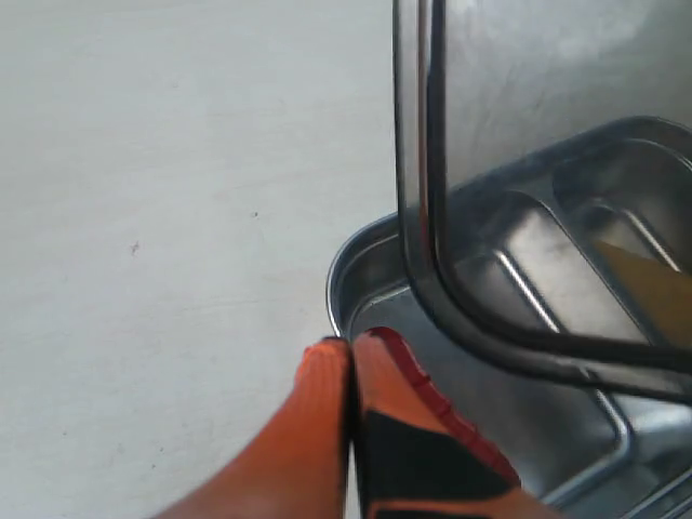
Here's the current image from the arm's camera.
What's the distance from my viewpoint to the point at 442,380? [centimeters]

26.5 cm.

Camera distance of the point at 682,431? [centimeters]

23.7 cm.

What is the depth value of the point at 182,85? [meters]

0.340 m.

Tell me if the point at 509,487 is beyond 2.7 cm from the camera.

Yes.

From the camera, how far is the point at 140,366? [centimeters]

25.9 cm.

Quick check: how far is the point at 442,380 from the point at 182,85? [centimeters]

23.8 cm.

